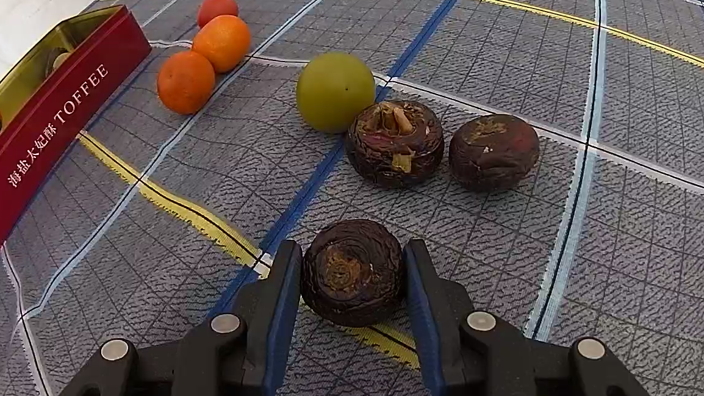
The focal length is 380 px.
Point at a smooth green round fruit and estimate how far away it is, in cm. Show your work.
Location: (334, 90)
Endpoints: (303, 119), (362, 61)
Apparent size = sqrt((362 - 303)^2 + (119 - 61)^2) = 83 px
Physical size: about 3.6 cm
Depth = focal length * physical size / apparent size = 380 * 3.6 / 83 = 16.5 cm
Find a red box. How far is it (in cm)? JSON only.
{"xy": [46, 117], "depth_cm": 20.9}
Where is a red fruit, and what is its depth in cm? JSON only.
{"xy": [219, 4], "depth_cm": 26.2}
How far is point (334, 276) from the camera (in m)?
0.106
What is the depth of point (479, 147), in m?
0.126
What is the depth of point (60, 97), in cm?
21.7
